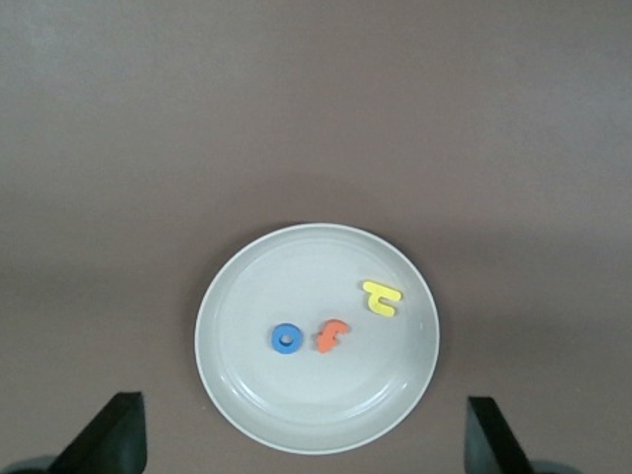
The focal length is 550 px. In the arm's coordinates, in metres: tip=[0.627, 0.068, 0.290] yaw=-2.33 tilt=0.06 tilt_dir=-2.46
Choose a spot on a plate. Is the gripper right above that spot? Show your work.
Plate: at (319, 326)
Going straight down, the gripper lands at: (307, 240)
Offset right in the picture ≈ 0.009 m
Offset up in the picture ≈ -0.075 m
Picture right, in the arm's axes = (cos(yaw), sin(yaw)) = (cos(-2.33), sin(-2.33)) = (-0.688, -0.725)
Picture up, in the arm's axes = (-sin(yaw), cos(yaw)) = (0.725, -0.688)
Move = offset right × picture right + offset up × picture up = 0.009 × (-0.688, -0.725) + (-0.075) × (0.725, -0.688) = (-0.061, 0.045) m
New position = tip + move = (0.627, 0.068) + (-0.061, 0.045) = (0.566, 0.113) m
Distance to move = √((-0.061)² + 0.045²) = 0.076 m
Lined up (within 0.02 m)? 0.076 ≥ 0.02, so no
